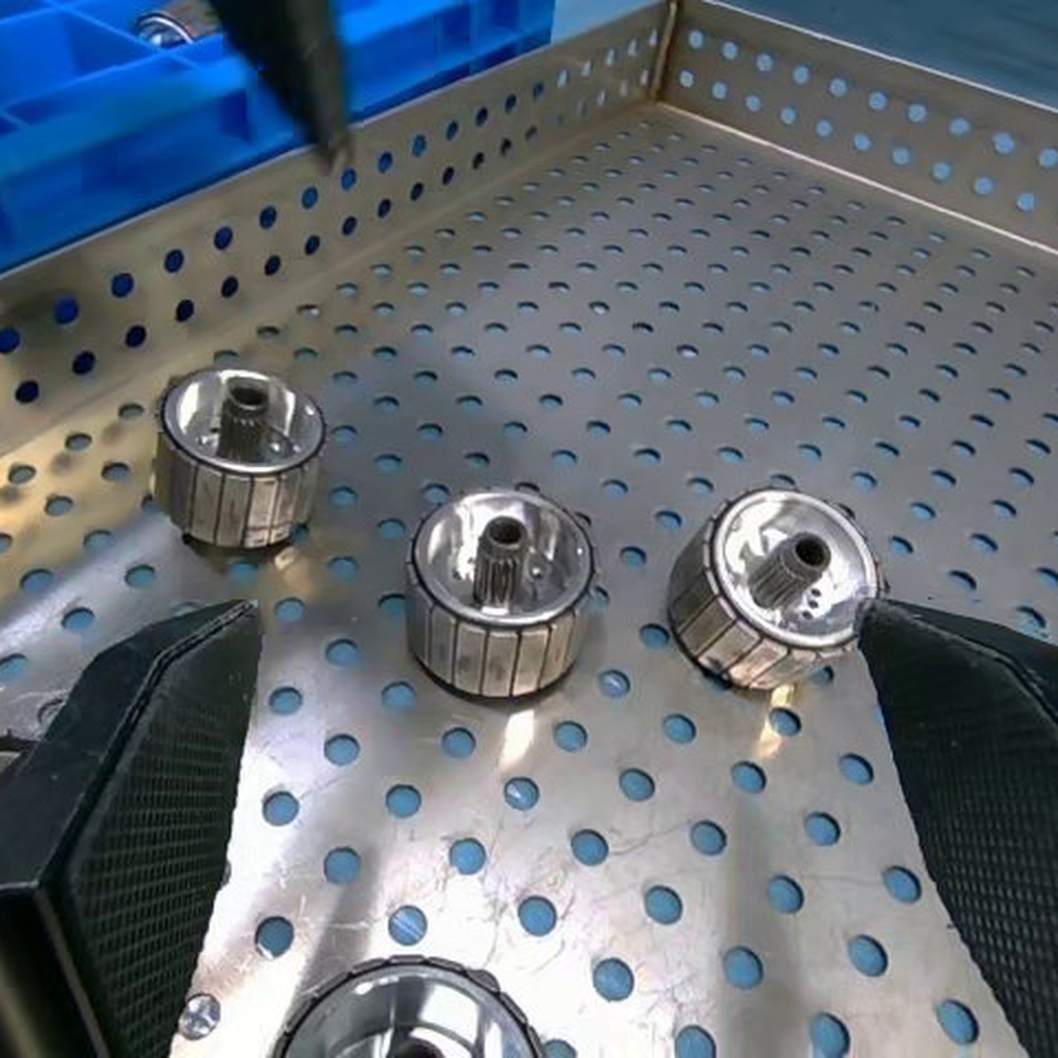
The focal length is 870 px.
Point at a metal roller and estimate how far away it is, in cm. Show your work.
Position in the image: (241, 435)
Opposite edges: (158, 452), (318, 465)
Apparent span = √((318 - 158)² + (465 - 452)²) = 161 px
Actual span ≈ 3.2 cm
Distance from the camera = focal length · actual span / apparent span = 870 · 3.2 / 161 = 17.3 cm
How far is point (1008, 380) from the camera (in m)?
0.246
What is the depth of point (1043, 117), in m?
0.287
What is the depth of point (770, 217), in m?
0.300
